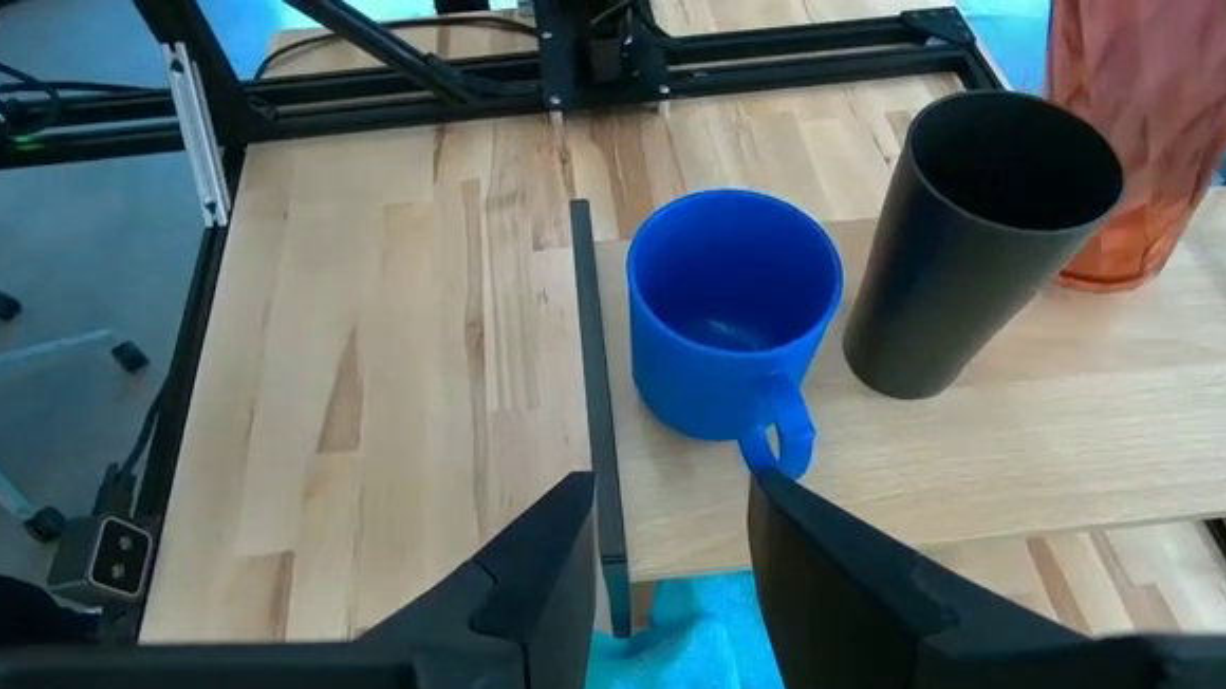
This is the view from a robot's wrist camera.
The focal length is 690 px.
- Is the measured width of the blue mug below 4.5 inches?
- Yes
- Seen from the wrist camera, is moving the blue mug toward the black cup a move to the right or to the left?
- Right
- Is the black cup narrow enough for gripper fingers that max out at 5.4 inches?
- Yes
